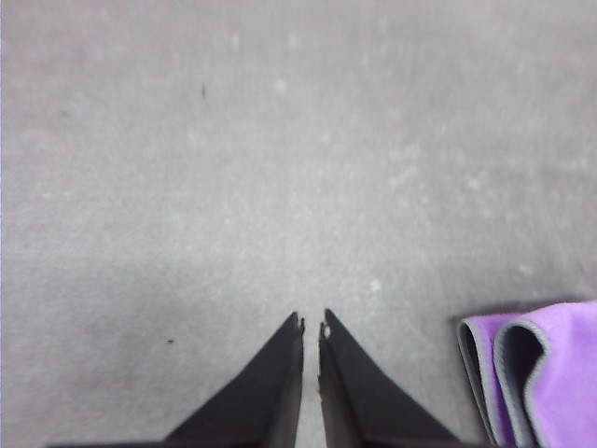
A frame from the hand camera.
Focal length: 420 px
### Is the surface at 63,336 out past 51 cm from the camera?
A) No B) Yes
A

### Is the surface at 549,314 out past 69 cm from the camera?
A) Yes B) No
B

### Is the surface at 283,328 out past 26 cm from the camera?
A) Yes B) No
B

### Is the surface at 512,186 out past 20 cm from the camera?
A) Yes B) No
A

